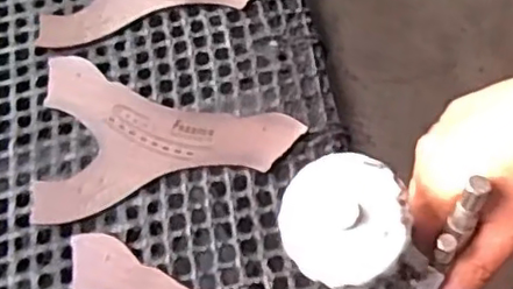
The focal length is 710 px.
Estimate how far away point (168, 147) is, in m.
0.584
